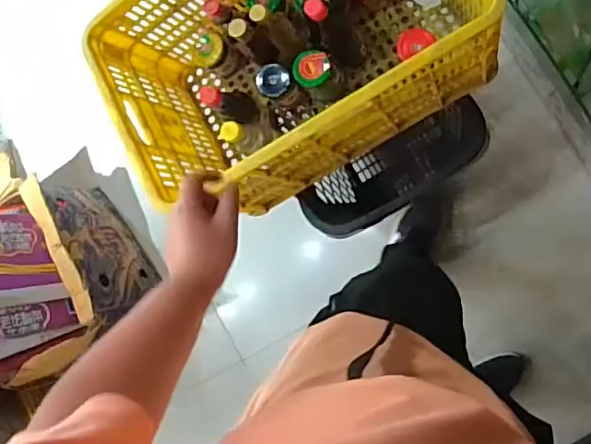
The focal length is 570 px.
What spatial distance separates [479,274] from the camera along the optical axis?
4.869ft

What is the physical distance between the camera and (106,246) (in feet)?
5.134

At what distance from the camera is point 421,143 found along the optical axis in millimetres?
1450

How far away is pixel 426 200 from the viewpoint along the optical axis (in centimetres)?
142.5

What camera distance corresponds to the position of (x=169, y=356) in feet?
1.679

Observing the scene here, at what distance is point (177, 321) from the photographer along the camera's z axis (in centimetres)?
52.1

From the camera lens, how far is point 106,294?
144.8 cm
